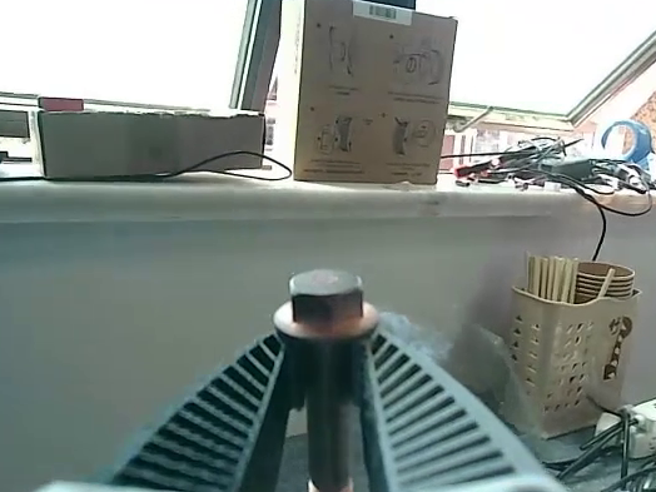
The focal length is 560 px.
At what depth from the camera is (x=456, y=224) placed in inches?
25.99

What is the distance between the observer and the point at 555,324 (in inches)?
23.94

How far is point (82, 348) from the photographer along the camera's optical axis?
0.480 metres

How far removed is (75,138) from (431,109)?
15.27 inches

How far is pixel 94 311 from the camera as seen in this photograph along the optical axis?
1.573 ft

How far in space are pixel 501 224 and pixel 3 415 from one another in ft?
1.824

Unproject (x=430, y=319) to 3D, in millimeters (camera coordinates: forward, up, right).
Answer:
(668, -88, 121)

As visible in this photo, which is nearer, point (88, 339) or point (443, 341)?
point (88, 339)

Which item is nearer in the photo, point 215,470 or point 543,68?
point 215,470

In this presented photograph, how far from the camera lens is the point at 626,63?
1370 millimetres

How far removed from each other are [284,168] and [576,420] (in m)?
0.445

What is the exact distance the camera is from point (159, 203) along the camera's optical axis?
46.5cm

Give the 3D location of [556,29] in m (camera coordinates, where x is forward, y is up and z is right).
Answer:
(1.262, 0.485, 0.511)

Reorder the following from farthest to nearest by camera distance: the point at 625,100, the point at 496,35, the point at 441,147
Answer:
the point at 625,100 > the point at 496,35 > the point at 441,147

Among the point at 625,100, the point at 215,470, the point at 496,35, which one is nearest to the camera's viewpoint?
the point at 215,470

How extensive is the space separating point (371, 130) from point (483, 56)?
735mm

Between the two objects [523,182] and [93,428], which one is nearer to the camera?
[93,428]

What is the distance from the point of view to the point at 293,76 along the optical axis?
592mm

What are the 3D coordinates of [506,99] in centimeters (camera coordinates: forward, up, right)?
(132.7, 34.5, 42.0)

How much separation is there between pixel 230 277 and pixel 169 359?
9.3cm

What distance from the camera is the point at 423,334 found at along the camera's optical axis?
66.7cm

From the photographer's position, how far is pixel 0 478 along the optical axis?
46.7 cm

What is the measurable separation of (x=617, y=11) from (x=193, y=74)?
3.281 ft
